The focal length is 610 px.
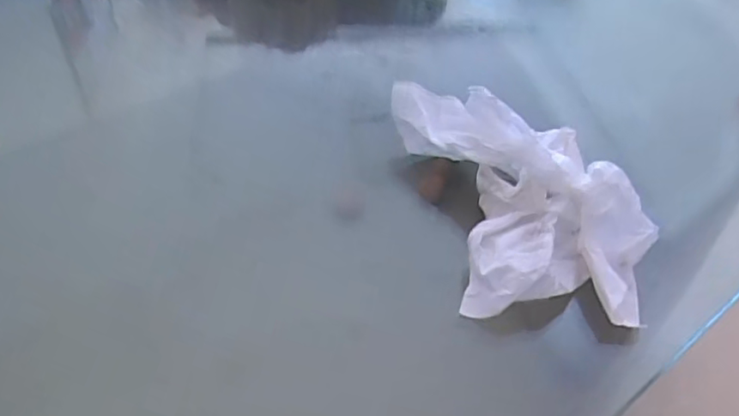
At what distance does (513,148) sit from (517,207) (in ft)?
0.144

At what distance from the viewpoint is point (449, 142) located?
488mm

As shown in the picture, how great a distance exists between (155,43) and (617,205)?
1574mm

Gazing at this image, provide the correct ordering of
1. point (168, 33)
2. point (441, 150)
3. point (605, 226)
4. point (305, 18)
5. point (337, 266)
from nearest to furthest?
point (605, 226)
point (441, 150)
point (337, 266)
point (305, 18)
point (168, 33)

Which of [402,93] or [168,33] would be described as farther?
[168,33]

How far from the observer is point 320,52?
168.4 cm

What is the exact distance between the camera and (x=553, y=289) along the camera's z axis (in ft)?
1.337

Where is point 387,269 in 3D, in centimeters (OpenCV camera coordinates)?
(3.4, 11.3, 112.2)

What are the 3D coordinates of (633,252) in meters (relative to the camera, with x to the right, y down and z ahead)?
(0.191, 0.032, 0.433)

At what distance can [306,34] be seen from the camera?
4.830ft

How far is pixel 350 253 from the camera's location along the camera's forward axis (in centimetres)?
112.0

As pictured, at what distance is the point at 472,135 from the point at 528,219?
0.270 ft

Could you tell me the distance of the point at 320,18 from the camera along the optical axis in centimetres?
138.6

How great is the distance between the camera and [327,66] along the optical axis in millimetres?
1729

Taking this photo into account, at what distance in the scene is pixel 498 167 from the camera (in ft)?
1.521

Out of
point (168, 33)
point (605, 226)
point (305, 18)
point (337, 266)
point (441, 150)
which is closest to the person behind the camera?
point (605, 226)

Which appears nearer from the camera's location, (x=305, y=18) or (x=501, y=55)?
(x=305, y=18)

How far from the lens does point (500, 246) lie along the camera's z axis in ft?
1.413

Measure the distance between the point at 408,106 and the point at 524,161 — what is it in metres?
0.118

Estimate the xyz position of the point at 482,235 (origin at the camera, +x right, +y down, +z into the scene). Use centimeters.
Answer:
(8.0, 1.9, 43.0)

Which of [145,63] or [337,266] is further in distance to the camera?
[145,63]

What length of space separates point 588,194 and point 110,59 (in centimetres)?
169.7

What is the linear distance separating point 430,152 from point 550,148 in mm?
98
